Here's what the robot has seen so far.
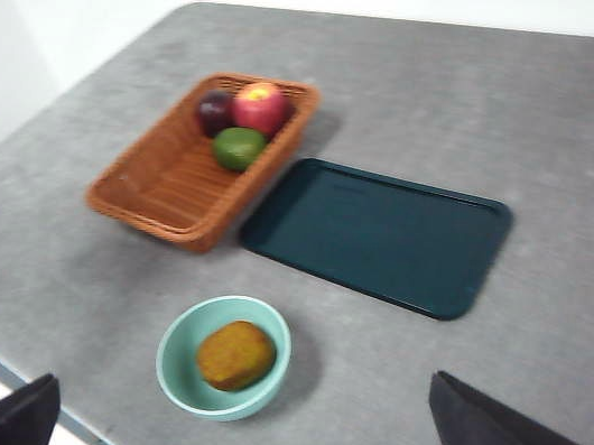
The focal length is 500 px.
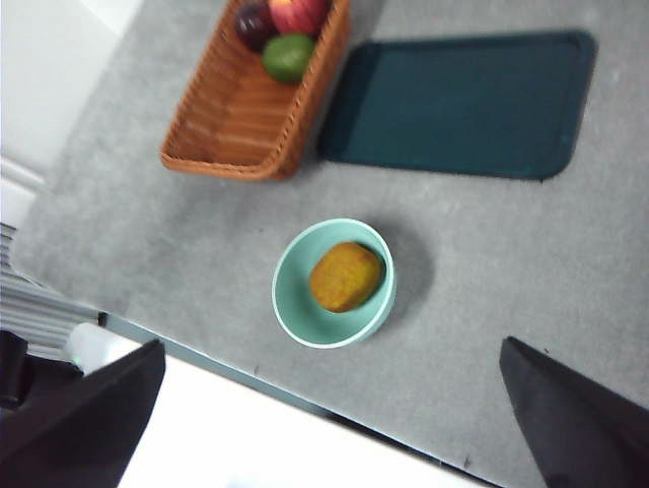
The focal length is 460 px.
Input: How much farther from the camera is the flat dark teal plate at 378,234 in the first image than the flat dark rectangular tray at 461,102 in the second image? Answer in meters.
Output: 0.085
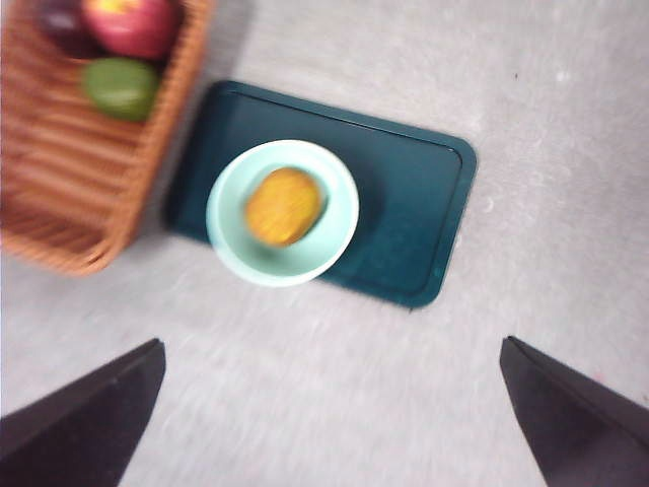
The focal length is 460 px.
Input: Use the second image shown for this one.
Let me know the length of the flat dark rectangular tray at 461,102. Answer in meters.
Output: 0.271
